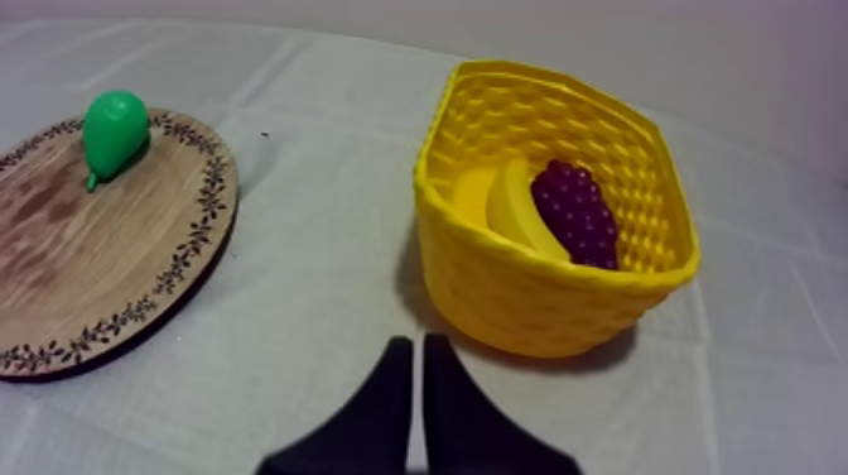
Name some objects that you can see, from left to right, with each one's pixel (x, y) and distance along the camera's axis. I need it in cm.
1. round wooden board: [82, 273], 29.1 cm
2. green toy pear: [116, 124], 34.1 cm
3. yellow basket: [504, 294], 26.2 cm
4. purple toy grapes: [567, 198], 37.4 cm

